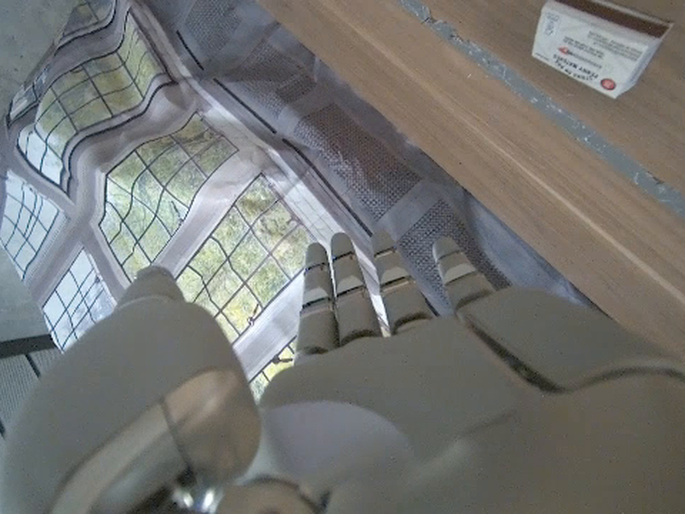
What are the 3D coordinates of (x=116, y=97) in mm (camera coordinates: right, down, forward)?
(-469, -303, 617)

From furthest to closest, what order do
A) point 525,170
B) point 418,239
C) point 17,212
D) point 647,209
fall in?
1. point 17,212
2. point 418,239
3. point 525,170
4. point 647,209

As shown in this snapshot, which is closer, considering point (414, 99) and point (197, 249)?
point (414, 99)

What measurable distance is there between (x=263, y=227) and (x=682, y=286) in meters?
0.48

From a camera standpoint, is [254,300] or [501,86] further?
[254,300]

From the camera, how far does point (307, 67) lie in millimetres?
584

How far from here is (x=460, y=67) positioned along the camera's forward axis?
0.30 metres

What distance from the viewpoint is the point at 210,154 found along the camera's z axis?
1.781 ft

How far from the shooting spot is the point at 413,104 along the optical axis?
44.0 centimetres

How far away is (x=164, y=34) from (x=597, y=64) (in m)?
0.76

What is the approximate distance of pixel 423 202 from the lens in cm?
50.9

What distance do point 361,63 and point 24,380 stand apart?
1666 mm

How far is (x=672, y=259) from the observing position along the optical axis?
11.57 inches

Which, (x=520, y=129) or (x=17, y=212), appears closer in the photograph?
(x=520, y=129)

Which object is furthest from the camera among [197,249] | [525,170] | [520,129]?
[197,249]

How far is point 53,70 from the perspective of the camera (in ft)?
2.03

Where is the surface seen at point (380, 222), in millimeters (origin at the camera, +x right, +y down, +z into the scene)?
(55, -49, 499)

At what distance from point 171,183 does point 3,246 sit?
2.002ft

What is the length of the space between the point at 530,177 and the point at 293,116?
36.6 cm

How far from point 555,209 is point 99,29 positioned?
2.995 ft

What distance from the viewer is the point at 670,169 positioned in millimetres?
227

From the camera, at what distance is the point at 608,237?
1.109 feet

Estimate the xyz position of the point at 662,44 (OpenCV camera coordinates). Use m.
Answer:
(0.155, -0.095, 0.176)
